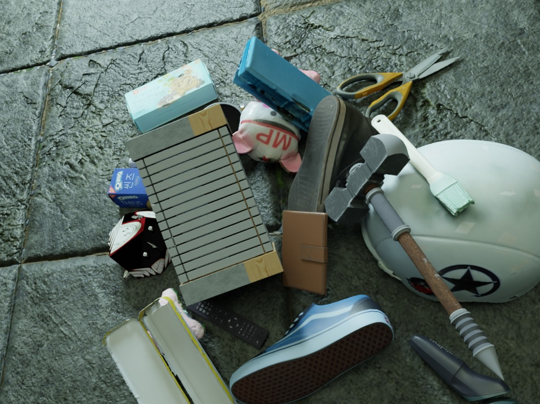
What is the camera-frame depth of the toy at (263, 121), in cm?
91.2
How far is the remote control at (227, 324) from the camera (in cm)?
81.2
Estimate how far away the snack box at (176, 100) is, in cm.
103.1
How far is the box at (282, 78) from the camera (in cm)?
86.4
